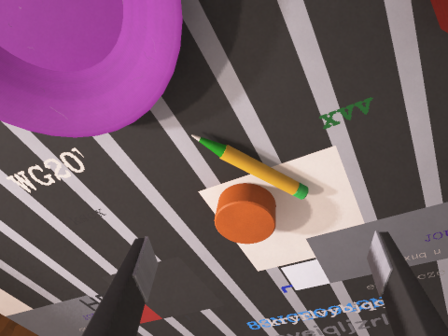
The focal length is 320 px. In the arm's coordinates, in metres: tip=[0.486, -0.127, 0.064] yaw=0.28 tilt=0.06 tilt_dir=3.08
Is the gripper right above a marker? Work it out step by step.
Marker: pixel (255, 168)
Spot straight below the gripper: (268, 119)
Error right in the picture ~ -0.009 m
Error up in the picture ~ -0.033 m
Picture right, in the arm's axes = (cos(yaw), sin(yaw)) = (cos(0.28), sin(0.28)) = (0.961, 0.276)
Picture up, in the arm's axes = (-sin(yaw), cos(yaw)) = (-0.276, 0.961)
Move = error right * picture right + error up * picture up = -0.009 * (0.961, 0.276) + (-0.033) * (-0.276, 0.961) = (0.000, -0.034) m
Target = tip + move = (0.486, -0.127) + (0.000, -0.034) = (0.486, -0.161) m
Distance to move = sqrt(0.000**2 + (-0.034)**2) = 0.034 m
Lined up (within 0.02 m)? 0.034 >= 0.02, so no
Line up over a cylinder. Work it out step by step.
Cylinder: pixel (245, 213)
Spot straight below the gripper: (268, 119)
Error right in the picture ~ -0.017 m
Error up in the picture ~ -0.067 m
Picture right, in the arm's axes = (cos(yaw), sin(yaw)) = (cos(0.28), sin(0.28)) = (0.961, 0.276)
Picture up, in the arm's axes = (-sin(yaw), cos(yaw)) = (-0.276, 0.961)
Move = error right * picture right + error up * picture up = -0.017 * (0.961, 0.276) + (-0.067) * (-0.276, 0.961) = (0.002, -0.069) m
Target = tip + move = (0.486, -0.127) + (0.002, -0.069) = (0.488, -0.196) m
Distance to move = sqrt(0.002**2 + (-0.069)**2) = 0.069 m
Lined up already (within 0.02 m)? 0.069 >= 0.02, so no
